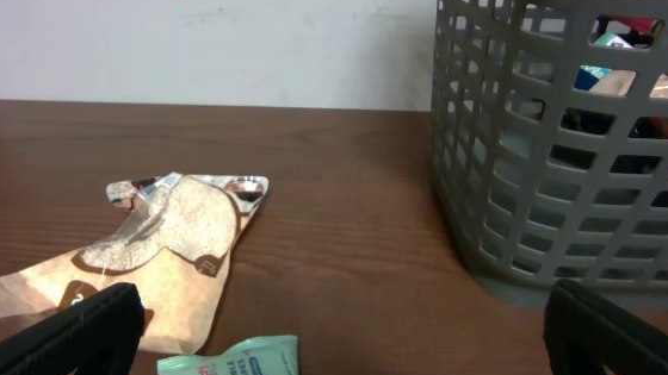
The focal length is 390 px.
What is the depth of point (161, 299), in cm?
28.2
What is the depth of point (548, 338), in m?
0.080
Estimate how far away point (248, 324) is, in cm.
28.2
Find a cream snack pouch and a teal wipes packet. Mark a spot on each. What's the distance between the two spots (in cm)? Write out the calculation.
Cream snack pouch: at (164, 252), depth ≈ 31.0 cm
Teal wipes packet: at (259, 361), depth ≈ 22.6 cm
Difference in the image plane ≈ 10.2 cm
Depth difference = 31.0 - 22.6 = 8.4 cm
Total distance = √(difference in the image plane² + depth difference²) = √(10.2² + 8.4²) = 13.2 cm
